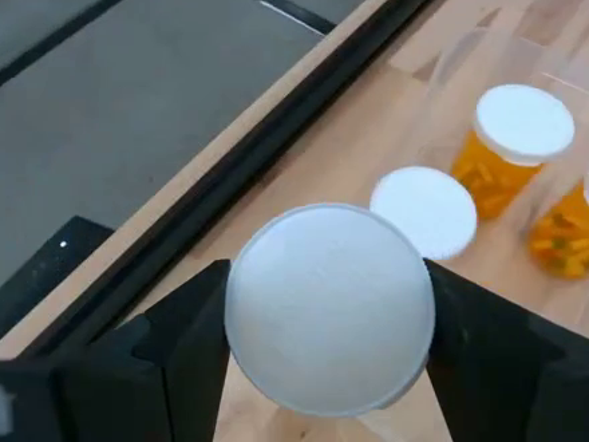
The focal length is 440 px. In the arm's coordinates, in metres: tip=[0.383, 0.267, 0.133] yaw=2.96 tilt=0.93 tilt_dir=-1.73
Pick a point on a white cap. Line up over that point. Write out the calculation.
White cap: pixel (327, 310)
Going straight down, the gripper lands at: (327, 281)
Gap right in the picture ≈ -0.002 m
Gap up in the picture ≈ -0.014 m
Picture right, in the arm's axes = (cos(yaw), sin(yaw)) = (cos(2.96), sin(2.96)) = (-0.984, 0.181)
Picture up, in the arm's axes = (-sin(yaw), cos(yaw)) = (-0.181, -0.984)
Move = gap right * picture right + gap up * picture up = -0.002 * (-0.984, 0.181) + (-0.014) * (-0.181, -0.984) = (0.005, 0.013) m
New position = tip + move = (0.383, 0.267) + (0.005, 0.013) = (0.388, 0.280) m
Distance to move = sqrt(0.005^2 + 0.013^2) = 0.014 m
Already lined up (within 0.02 m)? 0.014 < 0.02, so yes
